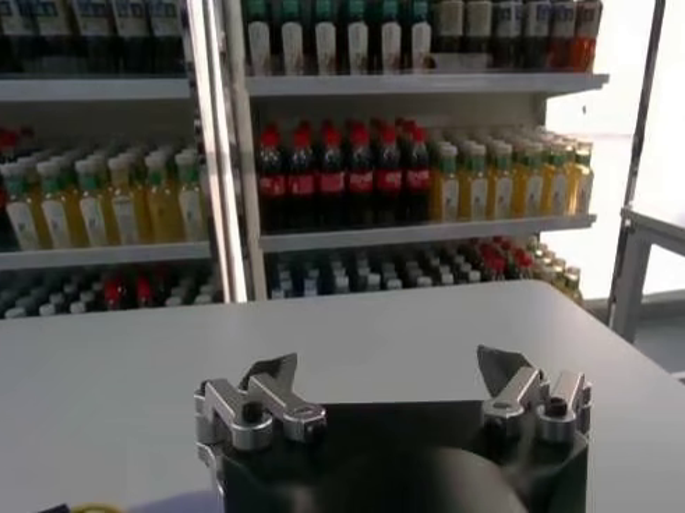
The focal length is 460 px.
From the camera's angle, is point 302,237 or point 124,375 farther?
point 302,237

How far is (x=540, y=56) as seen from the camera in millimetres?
1099

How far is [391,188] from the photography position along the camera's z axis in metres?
1.121

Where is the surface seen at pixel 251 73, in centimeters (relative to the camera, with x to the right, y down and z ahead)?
(-19.9, -40.7, 104.9)

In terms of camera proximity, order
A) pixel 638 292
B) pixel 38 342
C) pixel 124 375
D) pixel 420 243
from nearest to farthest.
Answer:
pixel 124 375
pixel 38 342
pixel 638 292
pixel 420 243

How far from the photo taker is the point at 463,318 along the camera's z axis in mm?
535

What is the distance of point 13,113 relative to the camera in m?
1.313

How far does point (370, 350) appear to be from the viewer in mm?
478

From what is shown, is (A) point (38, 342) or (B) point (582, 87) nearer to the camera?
(A) point (38, 342)

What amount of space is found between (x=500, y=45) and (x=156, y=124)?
0.954 m

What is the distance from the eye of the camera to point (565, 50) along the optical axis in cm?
109.7

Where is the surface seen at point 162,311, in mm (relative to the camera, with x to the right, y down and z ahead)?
(-221, 68, 588)

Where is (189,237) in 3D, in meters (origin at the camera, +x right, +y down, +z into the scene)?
(-0.355, -0.043, 1.108)

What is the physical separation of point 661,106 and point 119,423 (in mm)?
2169

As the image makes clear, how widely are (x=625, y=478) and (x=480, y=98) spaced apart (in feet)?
4.314

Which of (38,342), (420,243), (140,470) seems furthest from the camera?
(420,243)

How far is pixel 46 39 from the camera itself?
101.1cm

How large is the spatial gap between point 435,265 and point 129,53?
895mm

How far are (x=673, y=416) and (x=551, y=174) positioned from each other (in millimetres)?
896

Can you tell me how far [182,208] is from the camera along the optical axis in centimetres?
109.3

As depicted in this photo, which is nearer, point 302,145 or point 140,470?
point 140,470

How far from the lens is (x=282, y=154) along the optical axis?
3.619 ft

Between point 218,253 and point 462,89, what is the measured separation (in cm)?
68.5
